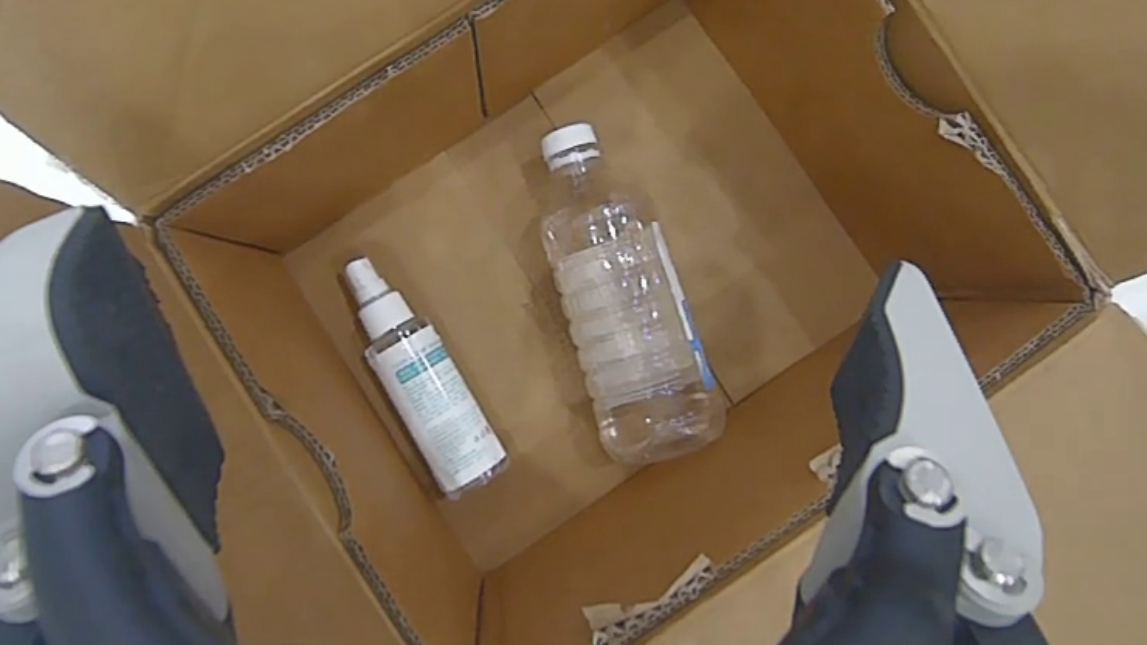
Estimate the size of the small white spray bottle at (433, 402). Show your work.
Physical span ≈ 13.8 cm
Edges: (352, 261), (481, 486)
Span in pixels = √((481 − 352)² + (486 − 261)²) = 259 px
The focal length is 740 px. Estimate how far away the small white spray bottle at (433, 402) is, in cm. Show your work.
Distance = focal length × physical span ÷ span in pixels = 740 × 13.8 ÷ 259 = 39.4 cm
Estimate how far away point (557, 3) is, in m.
0.335
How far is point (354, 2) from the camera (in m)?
0.262
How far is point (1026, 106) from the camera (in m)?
0.278
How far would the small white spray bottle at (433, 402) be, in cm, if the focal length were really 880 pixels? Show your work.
Distance = focal length × physical span ÷ span in pixels = 880 × 13.8 ÷ 259 = 46.9 cm
